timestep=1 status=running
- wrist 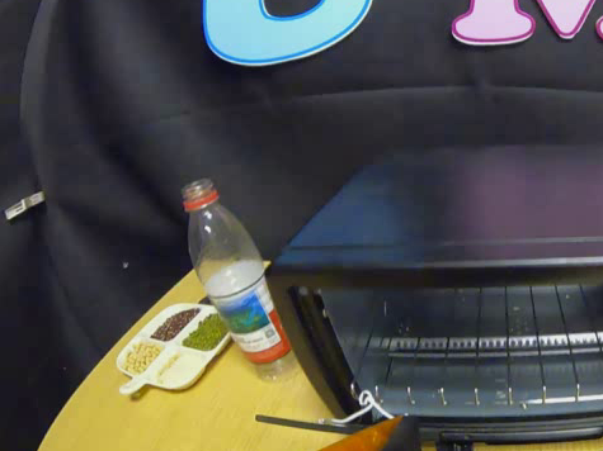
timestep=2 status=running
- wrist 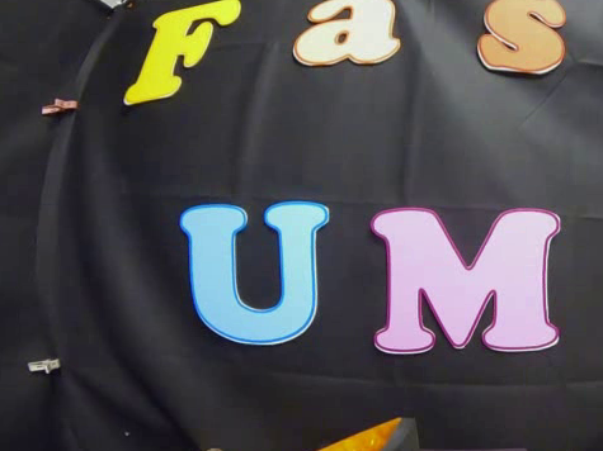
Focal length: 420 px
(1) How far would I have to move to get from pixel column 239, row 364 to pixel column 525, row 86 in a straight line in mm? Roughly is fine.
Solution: My estimate is 911 mm.
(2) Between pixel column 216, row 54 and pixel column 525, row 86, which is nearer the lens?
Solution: pixel column 525, row 86
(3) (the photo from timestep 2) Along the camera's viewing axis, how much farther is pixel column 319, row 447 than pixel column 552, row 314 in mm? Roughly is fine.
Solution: That's about 125 mm.
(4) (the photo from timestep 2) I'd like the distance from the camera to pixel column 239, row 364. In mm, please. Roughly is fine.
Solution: Close to 859 mm.
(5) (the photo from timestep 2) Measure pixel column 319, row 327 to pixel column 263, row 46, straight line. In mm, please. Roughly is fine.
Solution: Roughly 719 mm.
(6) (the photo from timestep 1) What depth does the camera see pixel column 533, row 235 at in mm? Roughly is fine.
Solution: Somewhere near 181 mm.
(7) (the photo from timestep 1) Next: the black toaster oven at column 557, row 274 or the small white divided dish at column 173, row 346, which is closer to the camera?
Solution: The black toaster oven is nearer.
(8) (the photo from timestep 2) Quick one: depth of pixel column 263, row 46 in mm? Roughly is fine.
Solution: Close to 910 mm.
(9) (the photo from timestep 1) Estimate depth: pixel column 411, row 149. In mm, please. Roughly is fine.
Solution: Pixel column 411, row 149 sits about 386 mm away.
